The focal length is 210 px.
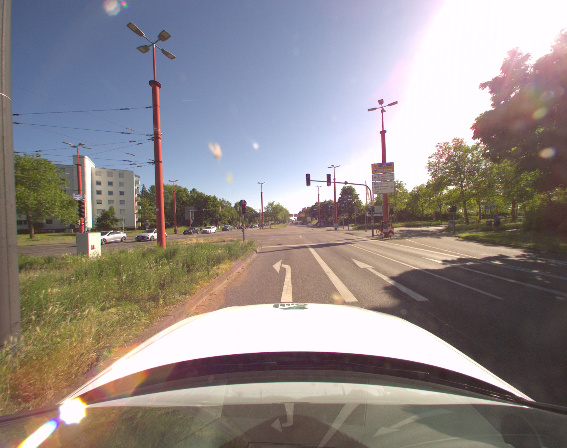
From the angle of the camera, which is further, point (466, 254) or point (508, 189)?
point (508, 189)

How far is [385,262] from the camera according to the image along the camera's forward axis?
7876 mm

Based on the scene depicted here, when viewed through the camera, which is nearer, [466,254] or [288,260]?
[288,260]

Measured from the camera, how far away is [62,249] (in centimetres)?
1992

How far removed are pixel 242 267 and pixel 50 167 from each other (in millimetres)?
57146

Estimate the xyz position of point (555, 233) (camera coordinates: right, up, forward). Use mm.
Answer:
(15638, -611, 12354)

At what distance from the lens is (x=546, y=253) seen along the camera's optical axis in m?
9.31

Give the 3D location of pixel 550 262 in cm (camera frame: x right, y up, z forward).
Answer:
(916, -137, 740)

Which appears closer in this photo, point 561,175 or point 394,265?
point 394,265

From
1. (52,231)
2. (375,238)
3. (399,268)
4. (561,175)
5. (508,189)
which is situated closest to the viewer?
(399,268)

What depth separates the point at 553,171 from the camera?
10353 millimetres

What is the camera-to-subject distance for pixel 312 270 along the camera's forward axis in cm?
684

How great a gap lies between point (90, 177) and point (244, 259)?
7683 centimetres

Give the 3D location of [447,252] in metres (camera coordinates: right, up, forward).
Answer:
(7.75, -1.40, 10.27)

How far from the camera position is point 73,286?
3524 mm

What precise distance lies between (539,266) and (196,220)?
76.4 metres

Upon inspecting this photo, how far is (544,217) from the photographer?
13352mm

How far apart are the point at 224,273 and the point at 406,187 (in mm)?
49862

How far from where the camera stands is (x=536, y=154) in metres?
10.8

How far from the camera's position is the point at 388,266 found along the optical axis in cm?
723

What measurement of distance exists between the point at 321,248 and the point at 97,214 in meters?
75.5

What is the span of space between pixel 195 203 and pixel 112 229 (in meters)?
23.9

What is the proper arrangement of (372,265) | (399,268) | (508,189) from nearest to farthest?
(399,268) → (372,265) → (508,189)
